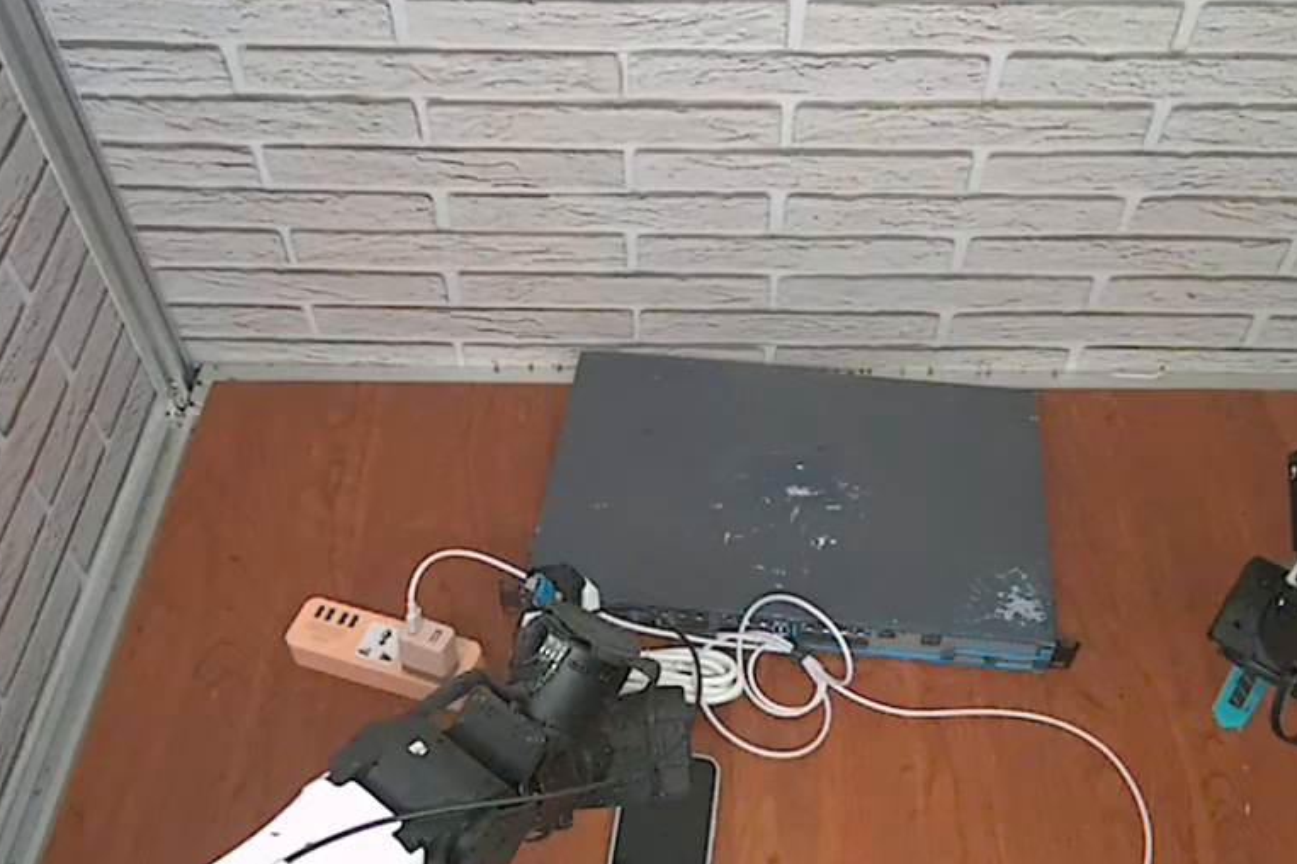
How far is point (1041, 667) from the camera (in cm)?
102.1
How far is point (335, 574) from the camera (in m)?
1.08
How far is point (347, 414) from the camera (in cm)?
120.5
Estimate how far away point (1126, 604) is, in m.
1.07
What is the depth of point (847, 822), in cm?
94.0
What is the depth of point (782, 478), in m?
1.10
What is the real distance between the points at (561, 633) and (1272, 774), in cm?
65.0
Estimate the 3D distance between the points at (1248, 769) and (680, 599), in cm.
46.9
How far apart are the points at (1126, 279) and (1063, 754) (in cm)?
47.8
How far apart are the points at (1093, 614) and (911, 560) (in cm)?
16.9
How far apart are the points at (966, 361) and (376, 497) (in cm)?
60.3
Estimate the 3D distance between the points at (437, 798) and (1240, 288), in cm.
95.1
